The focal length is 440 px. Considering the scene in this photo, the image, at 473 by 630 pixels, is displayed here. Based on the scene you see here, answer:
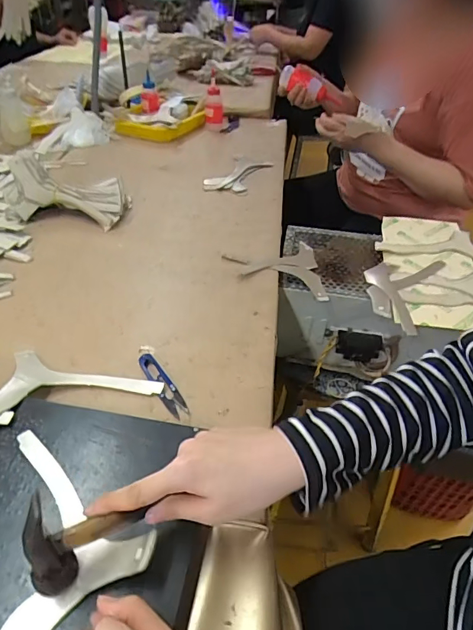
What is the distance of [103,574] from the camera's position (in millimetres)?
337

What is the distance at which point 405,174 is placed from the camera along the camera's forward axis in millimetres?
1005

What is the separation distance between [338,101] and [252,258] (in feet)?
2.317

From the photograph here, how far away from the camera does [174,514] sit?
13.44 inches

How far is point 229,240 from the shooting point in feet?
2.479

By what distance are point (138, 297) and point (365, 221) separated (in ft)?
2.731

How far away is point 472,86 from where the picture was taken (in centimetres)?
84.1

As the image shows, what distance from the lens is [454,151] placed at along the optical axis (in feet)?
2.836

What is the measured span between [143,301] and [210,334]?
124mm

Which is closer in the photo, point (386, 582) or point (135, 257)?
point (386, 582)

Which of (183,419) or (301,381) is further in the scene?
(301,381)

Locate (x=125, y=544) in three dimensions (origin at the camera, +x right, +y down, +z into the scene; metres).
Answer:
(-0.088, 0.182, 0.351)

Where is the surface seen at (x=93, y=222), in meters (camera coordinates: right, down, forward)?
(-0.259, -0.168, 0.802)

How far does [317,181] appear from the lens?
1.301 meters

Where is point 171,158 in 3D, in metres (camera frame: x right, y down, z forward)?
(-0.165, -0.396, 1.120)

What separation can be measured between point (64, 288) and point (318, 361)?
0.424m

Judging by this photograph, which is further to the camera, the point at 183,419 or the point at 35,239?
the point at 35,239

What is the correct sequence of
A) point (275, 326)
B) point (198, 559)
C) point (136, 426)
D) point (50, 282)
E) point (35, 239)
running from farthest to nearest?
point (35, 239) → point (50, 282) → point (275, 326) → point (136, 426) → point (198, 559)

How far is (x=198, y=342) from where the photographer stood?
57.5 cm

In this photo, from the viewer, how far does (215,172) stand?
1034 mm

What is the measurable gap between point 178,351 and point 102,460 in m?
0.177

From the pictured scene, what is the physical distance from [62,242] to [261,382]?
1.486 feet

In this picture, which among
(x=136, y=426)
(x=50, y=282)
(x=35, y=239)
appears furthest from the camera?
(x=35, y=239)
